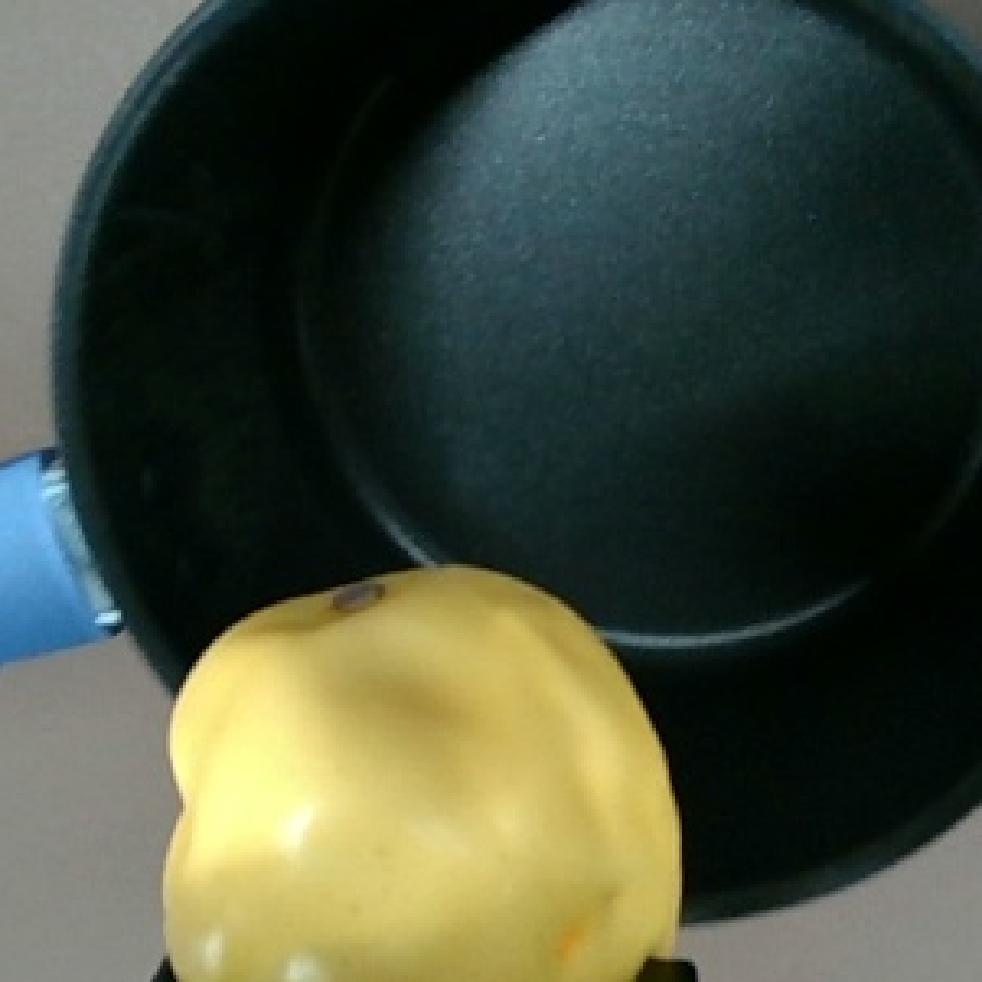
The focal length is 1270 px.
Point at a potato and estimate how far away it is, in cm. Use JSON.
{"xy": [422, 915], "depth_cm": 12.9}
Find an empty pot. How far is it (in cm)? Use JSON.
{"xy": [676, 295], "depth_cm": 25.0}
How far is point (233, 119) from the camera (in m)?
0.208
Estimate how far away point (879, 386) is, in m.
0.247
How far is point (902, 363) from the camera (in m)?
0.244
